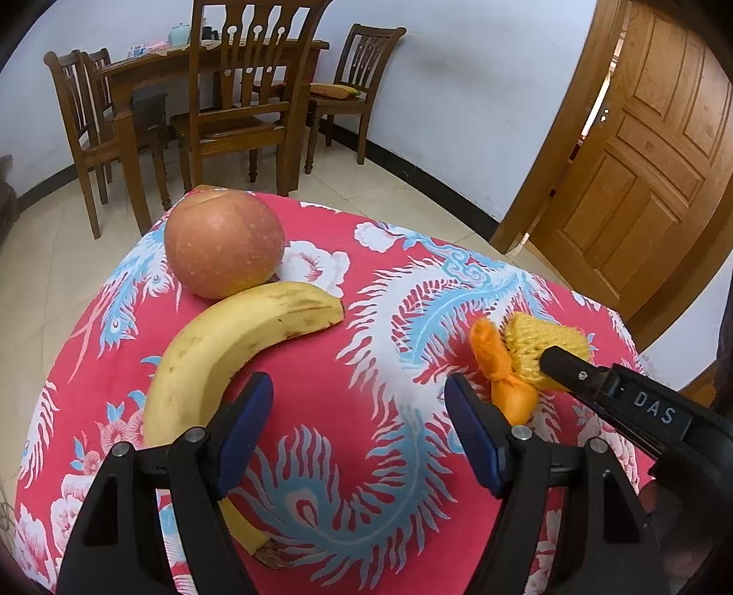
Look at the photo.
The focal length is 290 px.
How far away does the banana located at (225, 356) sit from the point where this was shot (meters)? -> 0.122 meters
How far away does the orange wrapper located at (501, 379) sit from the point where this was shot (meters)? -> 0.150 meters
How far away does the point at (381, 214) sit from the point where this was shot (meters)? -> 1.318 meters
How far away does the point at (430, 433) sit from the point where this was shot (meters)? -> 0.149 meters
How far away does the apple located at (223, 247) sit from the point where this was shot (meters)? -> 0.134 meters
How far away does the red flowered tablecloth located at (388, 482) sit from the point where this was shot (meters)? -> 0.126 meters
